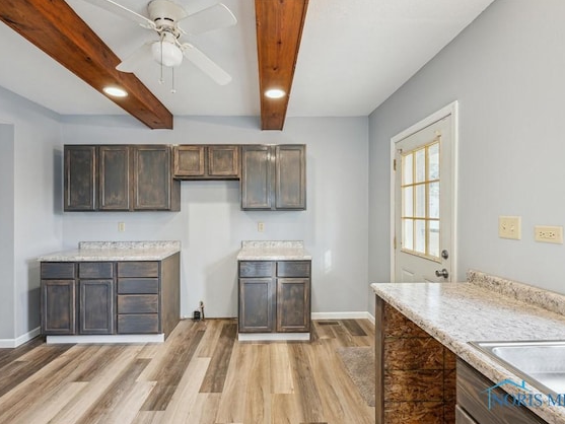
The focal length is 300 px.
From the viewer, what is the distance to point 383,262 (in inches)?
136

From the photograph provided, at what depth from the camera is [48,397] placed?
85.8 inches

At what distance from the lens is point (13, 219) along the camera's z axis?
2.95m

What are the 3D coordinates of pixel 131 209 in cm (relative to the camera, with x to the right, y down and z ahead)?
(-177, -3, 344)

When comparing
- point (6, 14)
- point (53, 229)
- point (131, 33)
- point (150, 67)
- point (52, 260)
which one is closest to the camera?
point (6, 14)

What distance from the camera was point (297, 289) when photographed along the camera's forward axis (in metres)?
3.17

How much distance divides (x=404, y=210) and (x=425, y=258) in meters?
0.62

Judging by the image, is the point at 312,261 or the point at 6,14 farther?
the point at 312,261

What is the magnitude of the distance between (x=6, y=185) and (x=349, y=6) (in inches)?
139

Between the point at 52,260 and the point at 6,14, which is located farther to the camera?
the point at 52,260

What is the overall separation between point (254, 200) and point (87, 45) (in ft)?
6.85

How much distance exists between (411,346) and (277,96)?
2202 mm

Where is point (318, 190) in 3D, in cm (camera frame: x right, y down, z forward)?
(45, -28, 388)

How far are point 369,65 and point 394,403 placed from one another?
2.45m

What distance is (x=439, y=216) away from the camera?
2375 millimetres

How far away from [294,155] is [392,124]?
43.2 inches

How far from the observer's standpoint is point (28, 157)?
3.14m

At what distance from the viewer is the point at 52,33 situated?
5.69 ft

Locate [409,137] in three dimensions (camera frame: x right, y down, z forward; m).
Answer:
(1.19, -0.70, 2.86)

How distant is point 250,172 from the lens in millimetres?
3507

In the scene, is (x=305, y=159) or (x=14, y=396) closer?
(x=14, y=396)

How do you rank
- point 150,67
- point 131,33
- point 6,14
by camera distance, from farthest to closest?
point 150,67, point 131,33, point 6,14

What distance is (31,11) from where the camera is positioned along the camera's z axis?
5.06ft
